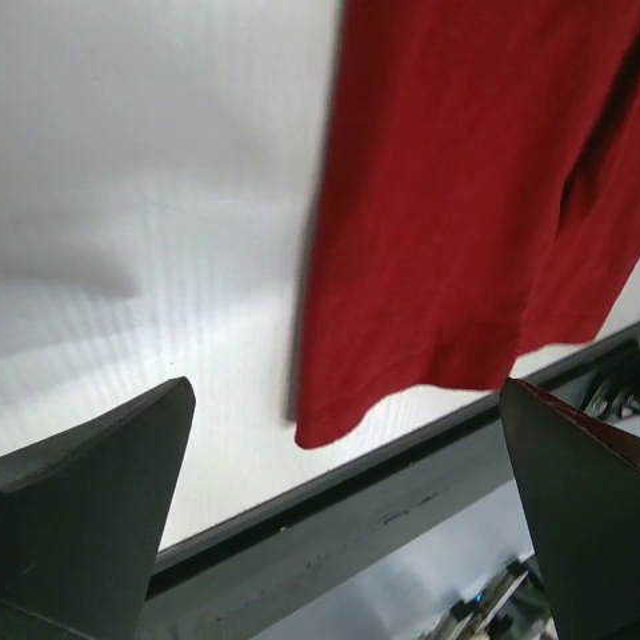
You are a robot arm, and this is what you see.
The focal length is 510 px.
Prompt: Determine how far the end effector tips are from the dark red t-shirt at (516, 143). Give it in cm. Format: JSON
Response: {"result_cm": 11.6}

